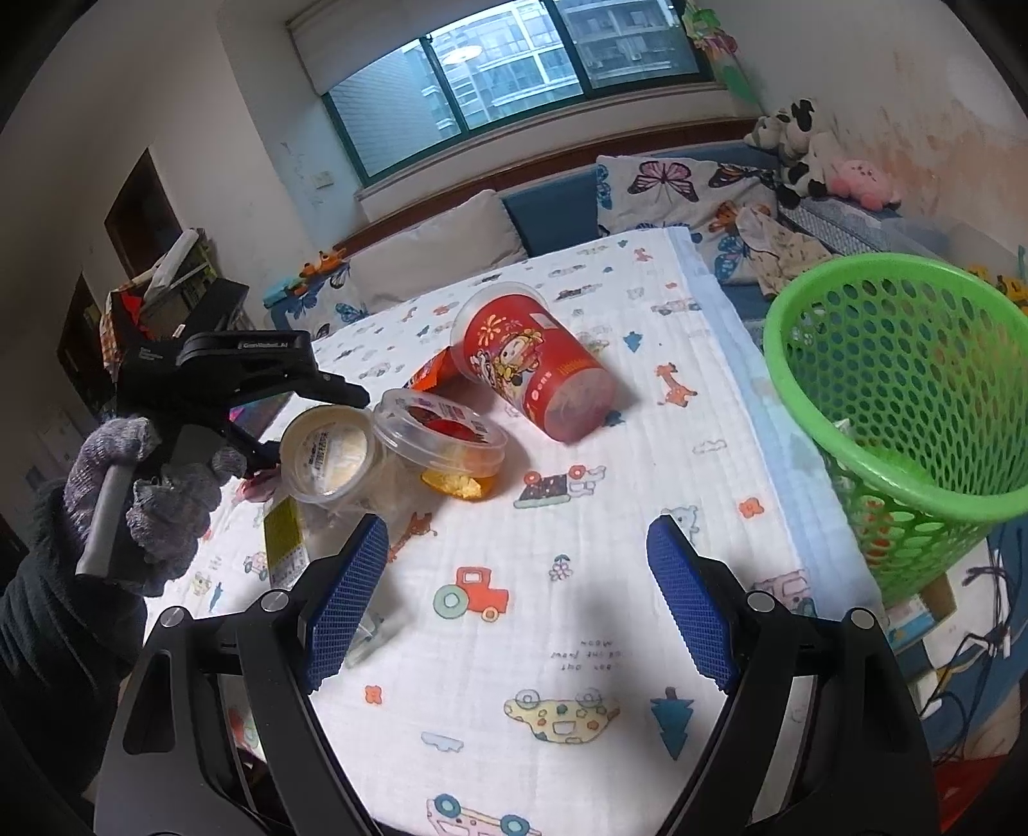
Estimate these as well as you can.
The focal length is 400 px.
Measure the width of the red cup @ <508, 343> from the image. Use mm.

62 millimetres

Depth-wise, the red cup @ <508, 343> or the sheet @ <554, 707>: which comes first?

the sheet

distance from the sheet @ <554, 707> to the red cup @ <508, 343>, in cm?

21.6 centimetres

